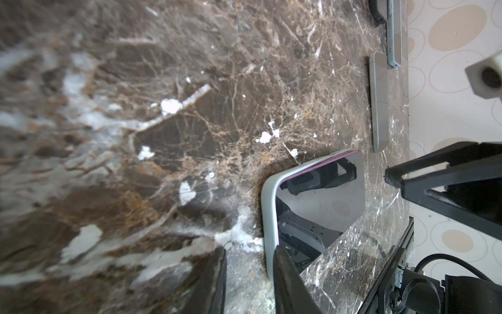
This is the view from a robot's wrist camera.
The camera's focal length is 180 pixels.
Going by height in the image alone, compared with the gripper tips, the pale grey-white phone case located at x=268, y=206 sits higher.
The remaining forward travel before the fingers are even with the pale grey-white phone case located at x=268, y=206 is 2.4 cm.
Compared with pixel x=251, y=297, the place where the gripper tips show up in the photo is higher.
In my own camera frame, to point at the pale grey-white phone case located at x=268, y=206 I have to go up.
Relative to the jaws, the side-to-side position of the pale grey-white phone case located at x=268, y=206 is 1.4 cm to the right.
